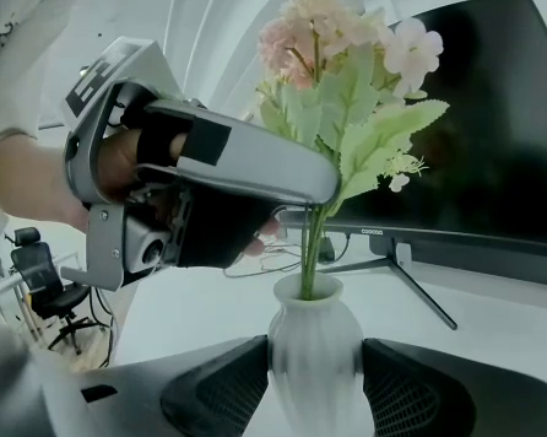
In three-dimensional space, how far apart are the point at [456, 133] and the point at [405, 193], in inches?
Approximately 4.6 in
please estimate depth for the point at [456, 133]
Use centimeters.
Approximately 16.3 cm
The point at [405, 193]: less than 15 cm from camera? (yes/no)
No
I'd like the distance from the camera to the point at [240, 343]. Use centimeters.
Approximately 8.0 cm
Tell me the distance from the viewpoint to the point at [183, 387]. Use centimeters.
Approximately 4.1 cm
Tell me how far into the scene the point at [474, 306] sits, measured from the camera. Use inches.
Approximately 6.1 in
